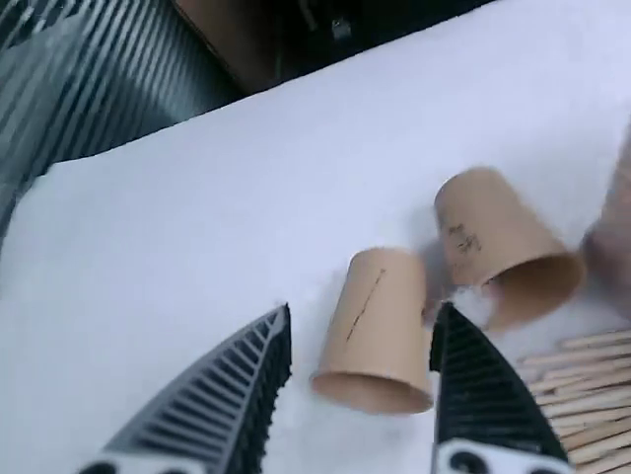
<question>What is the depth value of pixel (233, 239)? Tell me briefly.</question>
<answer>Somewhere near 400mm.</answer>
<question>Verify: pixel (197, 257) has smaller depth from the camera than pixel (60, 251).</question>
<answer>Yep.</answer>
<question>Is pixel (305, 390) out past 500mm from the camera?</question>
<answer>Nope.</answer>
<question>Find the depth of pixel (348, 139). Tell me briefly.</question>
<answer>Approximately 402mm.</answer>
